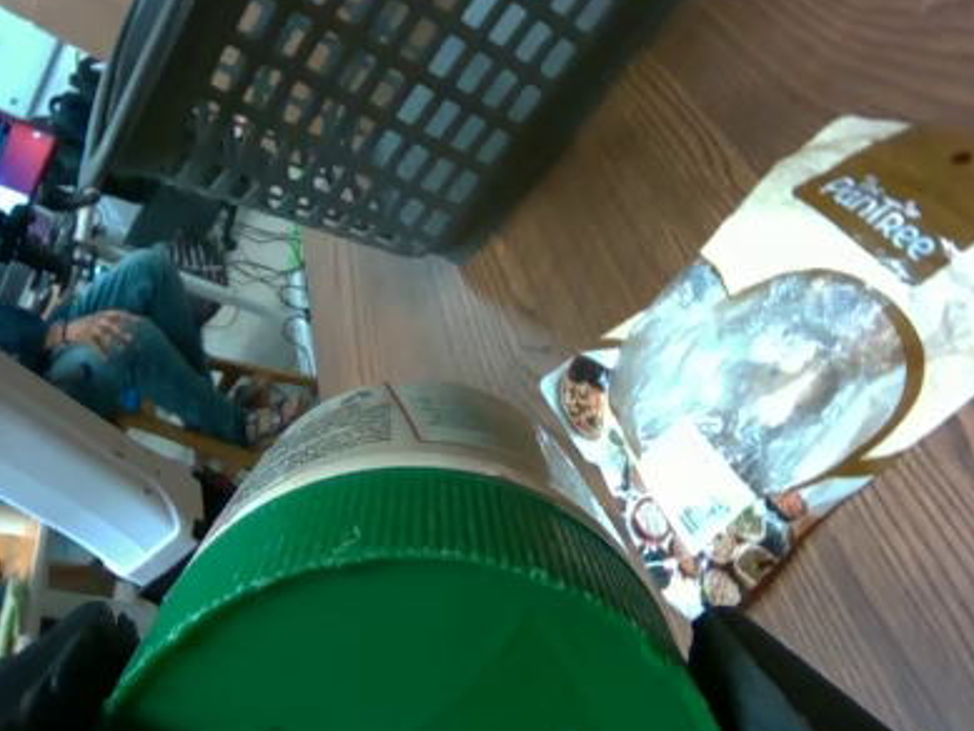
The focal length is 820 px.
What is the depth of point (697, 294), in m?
0.37
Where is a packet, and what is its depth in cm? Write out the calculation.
Location: (910, 264)
Opposite edges: (743, 203), (924, 433)
Apparent size = √((924 - 743)² + (433 - 203)²) = 293 px
True size ≈ 11.9 cm
Depth = focal length × true size / apparent size = 820 × 11.9 / 293 = 33.3 cm
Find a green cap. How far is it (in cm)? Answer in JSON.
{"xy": [409, 652], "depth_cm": 7.1}
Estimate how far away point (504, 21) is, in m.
0.51
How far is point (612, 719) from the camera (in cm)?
7.3
